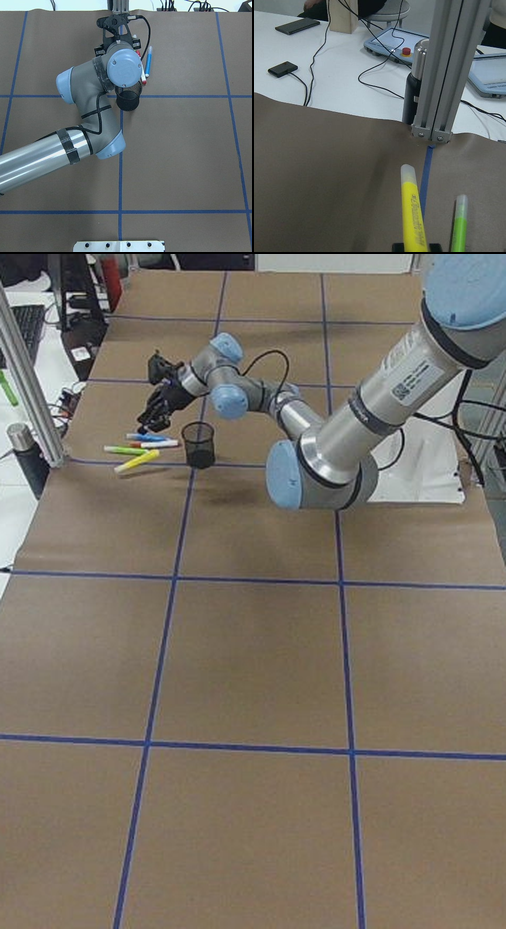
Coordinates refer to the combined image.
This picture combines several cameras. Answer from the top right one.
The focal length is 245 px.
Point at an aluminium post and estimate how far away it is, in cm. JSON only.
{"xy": [441, 77], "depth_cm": 35.6}
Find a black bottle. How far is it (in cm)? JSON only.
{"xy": [414, 88], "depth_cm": 42.2}
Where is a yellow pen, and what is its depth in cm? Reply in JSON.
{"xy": [412, 210], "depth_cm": 17.7}
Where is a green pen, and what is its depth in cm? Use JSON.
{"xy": [458, 225], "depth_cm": 30.6}
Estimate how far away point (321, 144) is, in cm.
39.9
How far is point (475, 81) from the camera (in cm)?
74.1
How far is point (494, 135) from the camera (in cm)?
60.4
